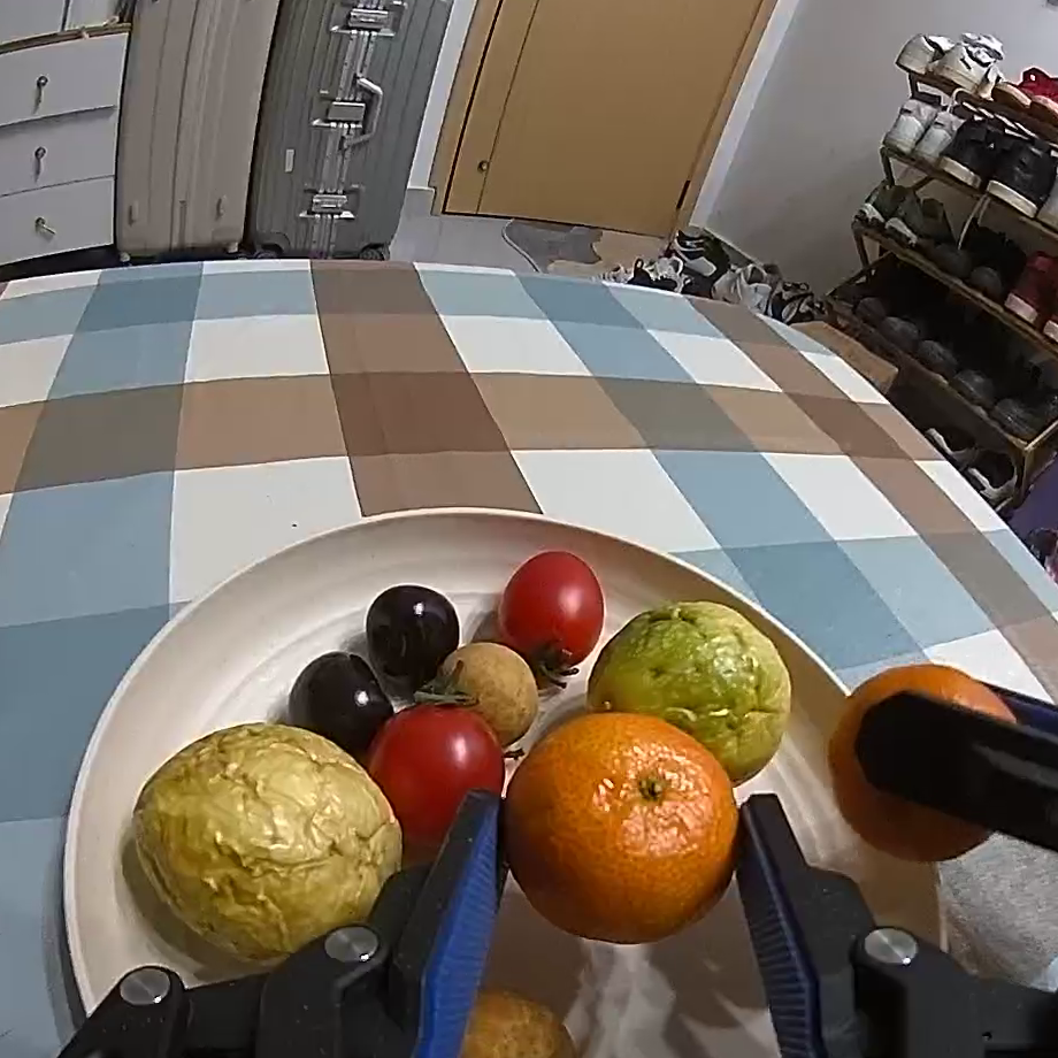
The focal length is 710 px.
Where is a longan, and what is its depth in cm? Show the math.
Location: (497, 688)
Endpoints: (456, 650), (534, 722)
Size in pixels = sqrt((534 - 456)^2 + (722 - 650)^2) = 106 px
Actual size: about 2.9 cm
Depth = focal length * actual size / size in pixels = 710 * 2.9 / 106 = 19.4 cm
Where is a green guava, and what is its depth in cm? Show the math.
Location: (692, 671)
Endpoints: (614, 635), (786, 724)
Size in pixels = sqrt((786 - 614)^2 + (724 - 635)^2) = 194 px
Actual size: about 5.2 cm
Depth = focal length * actual size / size in pixels = 710 * 5.2 / 194 = 19.0 cm
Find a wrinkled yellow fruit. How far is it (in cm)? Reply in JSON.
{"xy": [261, 837], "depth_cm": 11.3}
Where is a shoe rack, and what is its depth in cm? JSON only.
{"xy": [1009, 251], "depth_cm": 141.3}
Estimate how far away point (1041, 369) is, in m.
1.468
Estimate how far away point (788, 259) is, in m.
2.340
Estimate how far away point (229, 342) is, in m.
0.311
